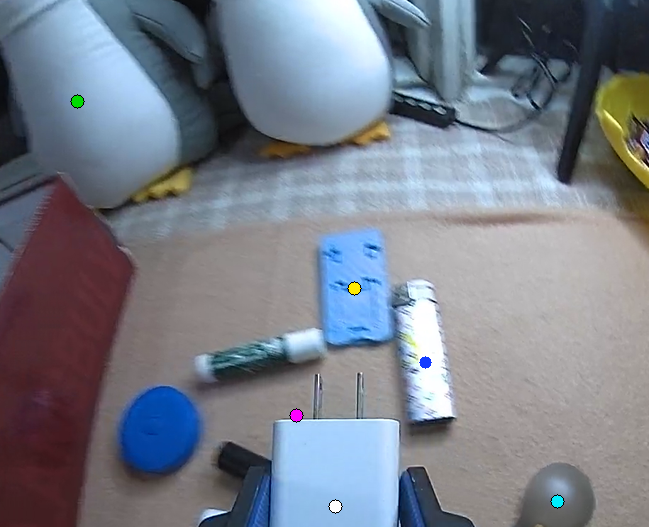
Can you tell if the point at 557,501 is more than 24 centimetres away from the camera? No
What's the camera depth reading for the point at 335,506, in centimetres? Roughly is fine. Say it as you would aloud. Ten centimetres
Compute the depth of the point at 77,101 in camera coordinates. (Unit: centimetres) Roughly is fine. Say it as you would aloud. Twenty-nine centimetres
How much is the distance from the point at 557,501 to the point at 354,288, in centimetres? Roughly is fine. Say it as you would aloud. Sixteen centimetres
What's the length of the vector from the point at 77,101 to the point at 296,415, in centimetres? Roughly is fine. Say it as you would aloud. Twenty-nine centimetres
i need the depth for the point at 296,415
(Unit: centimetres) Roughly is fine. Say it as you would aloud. Twenty-two centimetres
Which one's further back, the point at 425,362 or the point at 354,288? The point at 354,288
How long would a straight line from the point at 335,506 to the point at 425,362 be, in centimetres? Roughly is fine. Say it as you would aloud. Thirteen centimetres
